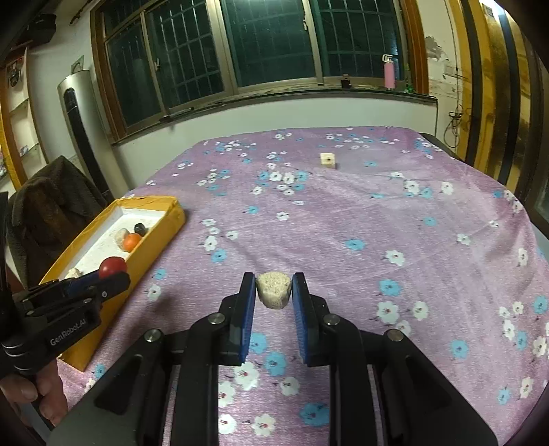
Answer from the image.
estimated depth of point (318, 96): 1.04 metres
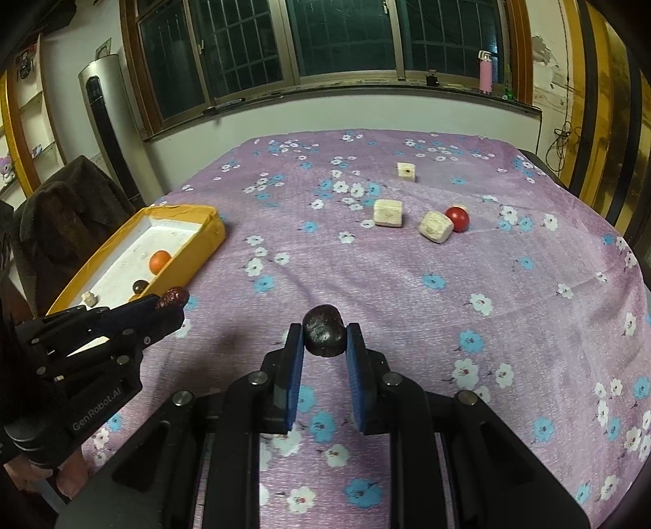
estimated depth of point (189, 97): 1.28 metres
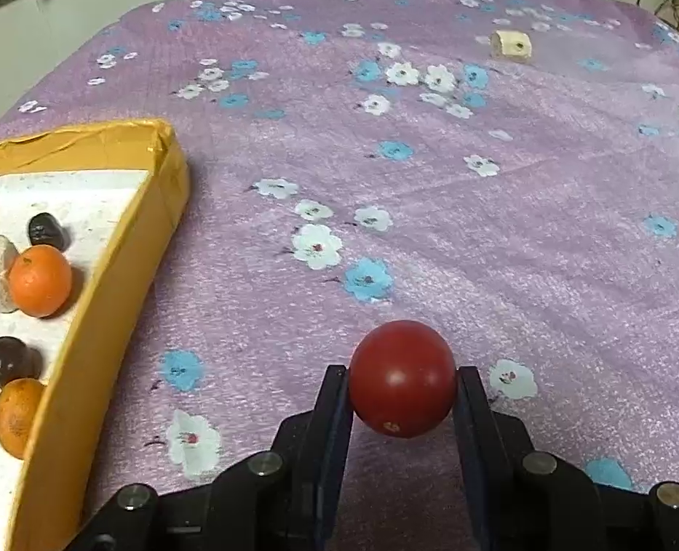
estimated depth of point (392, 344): 0.10 metres
